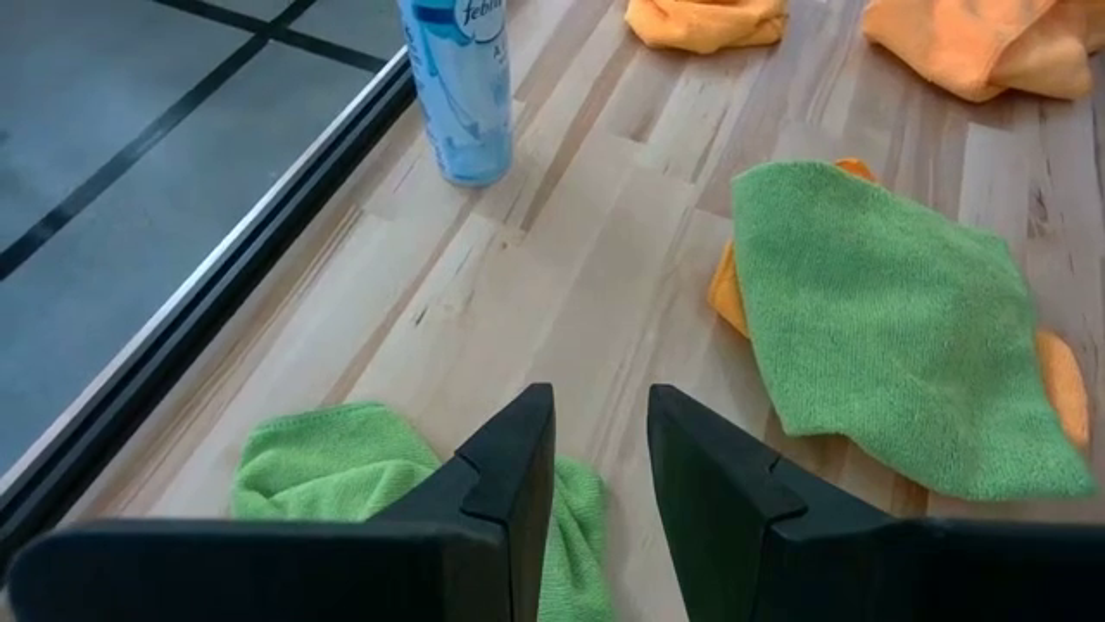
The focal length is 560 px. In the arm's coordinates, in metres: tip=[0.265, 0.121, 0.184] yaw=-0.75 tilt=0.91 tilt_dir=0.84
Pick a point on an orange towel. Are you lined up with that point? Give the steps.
Orange towel: pixel (1064, 386)
Where the gripper would land if lowered vertically: (591, 559)
Offset right in the picture: about 0.265 m
Offset up in the picture: about 0.088 m
Picture right, in the arm's axes = (cos(yaw), sin(yaw)) = (cos(-0.75), sin(-0.75)) = (0.732, -0.682)
Picture up, in the arm's axes = (-sin(yaw), cos(yaw)) = (0.682, 0.732)
Move = offset right * picture right + offset up * picture up = 0.265 * (0.732, -0.682) + 0.088 * (0.682, 0.732) = (0.254, -0.116) m
Target = tip + move = (0.265, 0.121) + (0.254, -0.116) = (0.519, 0.005) m
Length of the move = sqrt(0.254^2 + (-0.116)^2) = 0.279 m
Lined up (within 0.02 m)? 0.279 >= 0.02, so no
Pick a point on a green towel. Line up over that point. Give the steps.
Green towel: pixel (888, 301)
Where the gripper would land if lowered vertically: (591, 559)
Offset right in the picture: about 0.159 m
Offset up in the picture: about 0.120 m
Picture right, in the arm's axes = (cos(yaw), sin(yaw)) = (cos(-0.75), sin(-0.75)) = (0.732, -0.682)
Picture up, in the arm's axes = (-sin(yaw), cos(yaw)) = (0.682, 0.732)
Move = offset right * picture right + offset up * picture up = 0.159 * (0.732, -0.682) + 0.120 * (0.682, 0.732) = (0.198, -0.021) m
Target = tip + move = (0.265, 0.121) + (0.198, -0.021) = (0.463, 0.100) m
Length of the move = sqrt(0.198^2 + (-0.021)^2) = 0.199 m
Lined up before moving (within 0.02 m)? 0.199 >= 0.02, so no
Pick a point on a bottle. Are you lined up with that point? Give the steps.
Bottle: pixel (454, 28)
Where the gripper would land if lowered vertically: (591, 559)
Offset right in the picture: about -0.066 m
Offset up in the picture: about 0.242 m
Picture right, in the arm's axes = (cos(yaw), sin(yaw)) = (cos(-0.75), sin(-0.75)) = (0.732, -0.682)
Picture up, in the arm's axes = (-sin(yaw), cos(yaw)) = (0.682, 0.732)
Move = offset right * picture right + offset up * picture up = -0.066 * (0.732, -0.682) + 0.242 * (0.682, 0.732) = (0.117, 0.222) m
Target = tip + move = (0.265, 0.121) + (0.117, 0.222) = (0.382, 0.343) m
Length of the move = sqrt(0.117^2 + 0.222^2) = 0.251 m
Lined up (within 0.02 m)? 0.251 >= 0.02, so no
